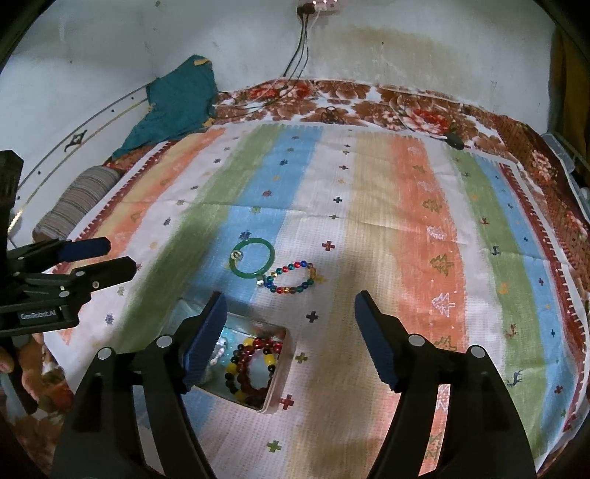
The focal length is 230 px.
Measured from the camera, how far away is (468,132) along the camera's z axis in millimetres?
558

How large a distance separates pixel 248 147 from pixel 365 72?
61.6 centimetres

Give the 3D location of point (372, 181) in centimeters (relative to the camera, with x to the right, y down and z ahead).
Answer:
(16.3, -12.4, 44.4)

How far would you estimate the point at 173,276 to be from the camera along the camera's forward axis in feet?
1.104

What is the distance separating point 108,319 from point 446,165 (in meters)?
0.824

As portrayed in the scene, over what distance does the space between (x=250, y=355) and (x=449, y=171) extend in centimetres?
59.0

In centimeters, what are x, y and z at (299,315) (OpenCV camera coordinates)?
(0.7, 9.8, 28.6)

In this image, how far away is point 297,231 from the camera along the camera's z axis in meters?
0.374

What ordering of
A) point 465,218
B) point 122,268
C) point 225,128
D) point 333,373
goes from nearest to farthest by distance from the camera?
point 122,268 < point 333,373 < point 465,218 < point 225,128

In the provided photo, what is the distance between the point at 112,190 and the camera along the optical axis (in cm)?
57.1

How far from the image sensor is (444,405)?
0.174m

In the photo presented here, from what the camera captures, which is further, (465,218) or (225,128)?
(225,128)

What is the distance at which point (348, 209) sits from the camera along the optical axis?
15.62 inches

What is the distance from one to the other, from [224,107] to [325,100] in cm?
43.0

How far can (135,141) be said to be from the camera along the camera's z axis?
0.713 metres

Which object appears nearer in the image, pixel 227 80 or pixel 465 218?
pixel 465 218

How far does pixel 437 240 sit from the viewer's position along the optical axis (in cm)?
33.4

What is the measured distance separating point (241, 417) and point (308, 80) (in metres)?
1.088

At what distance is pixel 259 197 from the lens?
0.447 m

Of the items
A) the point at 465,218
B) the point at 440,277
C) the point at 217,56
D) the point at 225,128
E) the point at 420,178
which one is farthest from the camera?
the point at 217,56

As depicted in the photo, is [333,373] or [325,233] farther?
[325,233]

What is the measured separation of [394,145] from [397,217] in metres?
0.293

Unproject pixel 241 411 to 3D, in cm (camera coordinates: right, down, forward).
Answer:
(-6.1, 19.7, 20.3)
